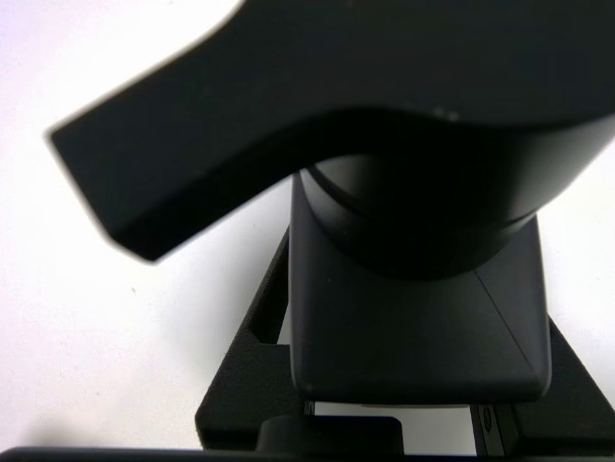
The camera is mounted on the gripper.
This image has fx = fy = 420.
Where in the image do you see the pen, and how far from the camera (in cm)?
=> Not visible.
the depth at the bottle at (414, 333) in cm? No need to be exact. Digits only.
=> 7
